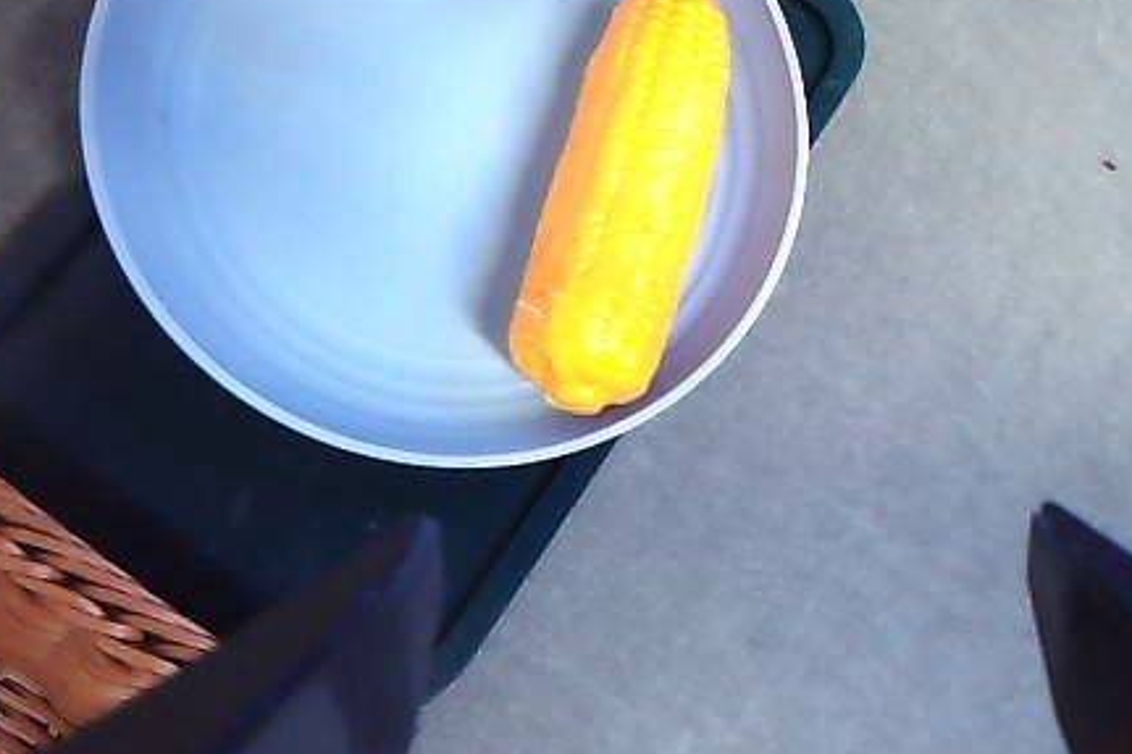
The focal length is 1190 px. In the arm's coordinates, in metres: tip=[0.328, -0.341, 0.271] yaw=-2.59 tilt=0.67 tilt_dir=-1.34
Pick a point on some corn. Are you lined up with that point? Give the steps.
Corn: at (631, 187)
Spot straight below the gripper: (545, 574)
Gap right in the image: about 0.016 m
Gap up in the image: about 0.104 m
Image right, in the arm's axes = (cos(yaw), sin(yaw)) = (cos(-2.59), sin(-2.59)) = (-0.852, -0.524)
Image up, in the arm's axes = (-sin(yaw), cos(yaw)) = (0.524, -0.852)
Move = gap right * image right + gap up * image up = 0.016 * (-0.852, -0.524) + 0.104 * (0.524, -0.852) = (0.041, -0.097) m
Goal = tip + move = (0.328, -0.341) + (0.041, -0.097) = (0.369, -0.438) m
Length of the move = sqrt(0.041^2 + (-0.097)^2) = 0.105 m
Lined up (within 0.02 m)? 0.105 >= 0.02, so no
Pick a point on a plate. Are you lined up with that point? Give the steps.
Plate: at (274, 101)
Spot straight below the gripper: (545, 574)
Gap right in the image: about -0.084 m
Gap up in the image: about 0.134 m
Image right, in the arm's axes = (cos(yaw), sin(yaw)) = (cos(-2.59), sin(-2.59)) = (-0.852, -0.524)
Image up, in the arm's axes = (-sin(yaw), cos(yaw)) = (0.524, -0.852)
Move = gap right * image right + gap up * image up = -0.084 * (-0.852, -0.524) + 0.134 * (0.524, -0.852) = (0.142, -0.070) m
Goal = tip + move = (0.328, -0.341) + (0.142, -0.070) = (0.470, -0.411) m
Length of the move = sqrt(0.142^2 + (-0.070)^2) = 0.158 m
Lined up (within 0.02 m)? 0.158 >= 0.02, so no
